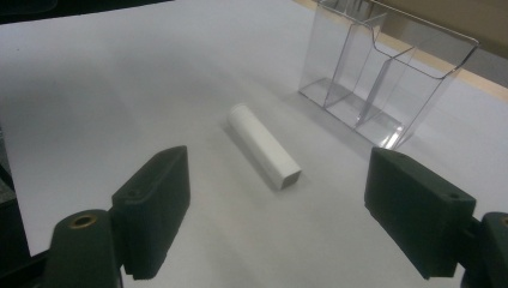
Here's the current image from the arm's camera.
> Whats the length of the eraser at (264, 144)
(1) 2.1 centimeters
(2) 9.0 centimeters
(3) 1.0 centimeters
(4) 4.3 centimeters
(2)
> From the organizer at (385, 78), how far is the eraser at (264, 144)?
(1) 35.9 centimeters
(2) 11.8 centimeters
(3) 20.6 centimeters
(2)
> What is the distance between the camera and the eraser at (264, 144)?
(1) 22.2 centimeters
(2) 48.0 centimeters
(1)
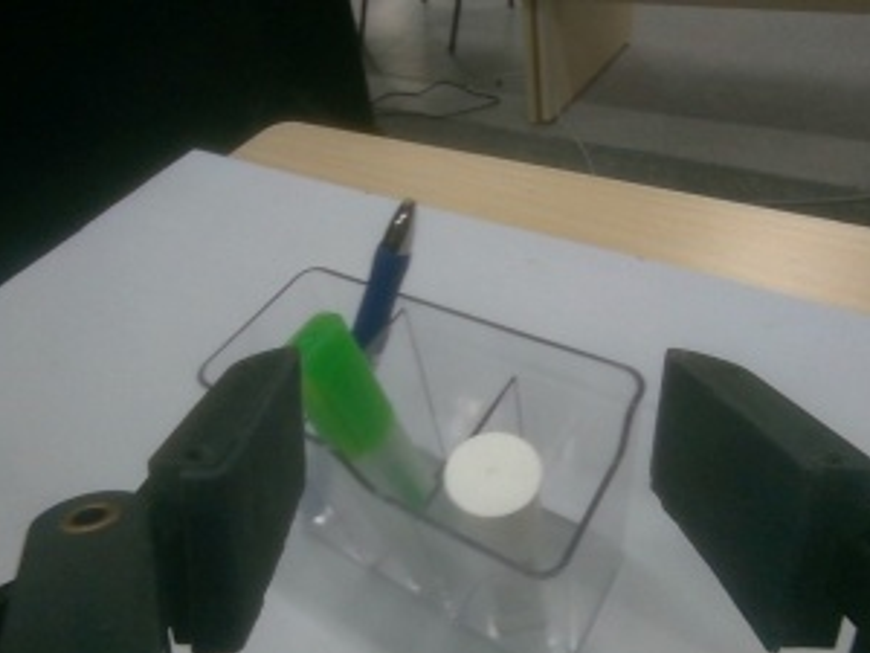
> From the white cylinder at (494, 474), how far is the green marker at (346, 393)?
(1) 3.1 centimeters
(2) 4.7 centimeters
(2)
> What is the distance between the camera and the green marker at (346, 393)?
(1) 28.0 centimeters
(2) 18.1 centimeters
(2)
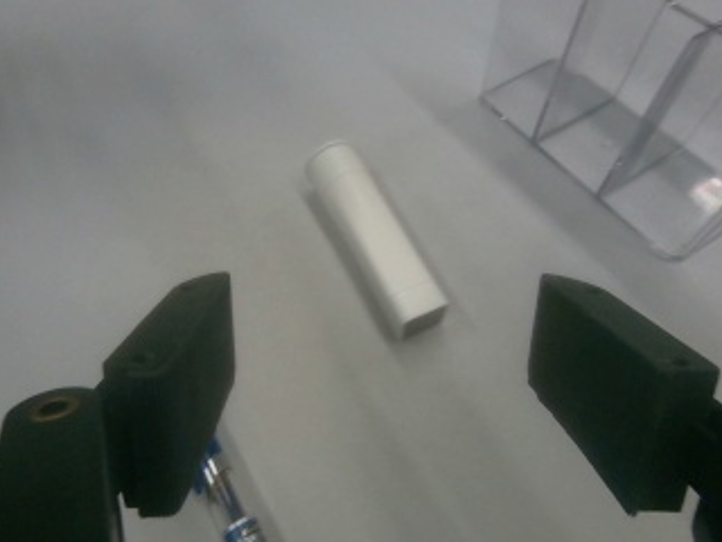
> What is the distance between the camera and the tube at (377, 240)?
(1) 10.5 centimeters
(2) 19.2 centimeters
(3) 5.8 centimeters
(2)
